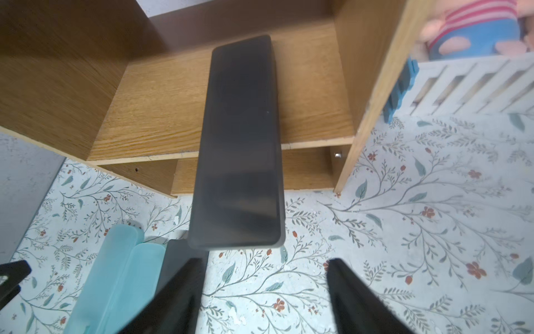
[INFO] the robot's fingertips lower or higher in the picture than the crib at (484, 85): lower
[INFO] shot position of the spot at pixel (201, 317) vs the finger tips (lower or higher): lower
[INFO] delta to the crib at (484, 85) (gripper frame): right by 12.2 in / up by 2.5 in / forward by 8.8 in
